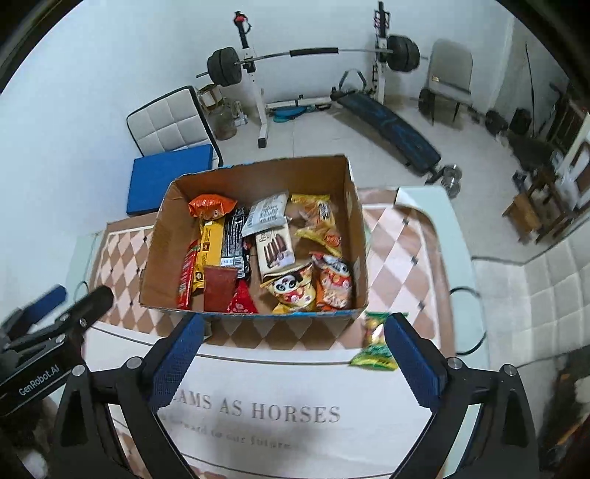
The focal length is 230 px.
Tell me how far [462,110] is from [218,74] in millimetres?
2447

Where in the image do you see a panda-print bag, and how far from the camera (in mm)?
[293,287], 329 mm

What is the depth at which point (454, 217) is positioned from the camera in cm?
39.3

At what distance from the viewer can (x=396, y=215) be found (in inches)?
16.25

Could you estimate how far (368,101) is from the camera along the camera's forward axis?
1439 mm

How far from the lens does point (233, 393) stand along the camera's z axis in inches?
12.49

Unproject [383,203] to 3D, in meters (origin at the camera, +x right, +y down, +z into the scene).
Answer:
(0.183, -0.093, 0.427)

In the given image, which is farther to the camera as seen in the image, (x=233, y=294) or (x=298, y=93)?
(x=298, y=93)

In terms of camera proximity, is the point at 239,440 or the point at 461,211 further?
the point at 461,211

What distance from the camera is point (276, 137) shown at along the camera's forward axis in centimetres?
168.1

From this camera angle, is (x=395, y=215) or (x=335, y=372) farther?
(x=395, y=215)

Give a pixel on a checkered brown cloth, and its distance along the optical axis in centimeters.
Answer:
(402,265), 37.0 centimeters

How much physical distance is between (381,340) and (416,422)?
17.1 centimetres

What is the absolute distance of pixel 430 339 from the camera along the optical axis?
1.012 ft

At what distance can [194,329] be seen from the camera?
0.327 ft

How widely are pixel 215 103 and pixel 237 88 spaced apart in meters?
0.30

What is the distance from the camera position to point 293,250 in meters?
0.41

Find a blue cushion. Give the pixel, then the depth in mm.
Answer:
(166, 177), 865 mm

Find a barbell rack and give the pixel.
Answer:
(258,59)

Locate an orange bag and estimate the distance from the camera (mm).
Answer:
[210, 205], 382 mm

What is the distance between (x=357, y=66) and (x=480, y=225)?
155.7cm

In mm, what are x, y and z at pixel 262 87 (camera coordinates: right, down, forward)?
(-261, -1414, 1591)

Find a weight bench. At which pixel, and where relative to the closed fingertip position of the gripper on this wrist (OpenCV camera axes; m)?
[391, 122], offset (0.708, -0.960, 1.211)
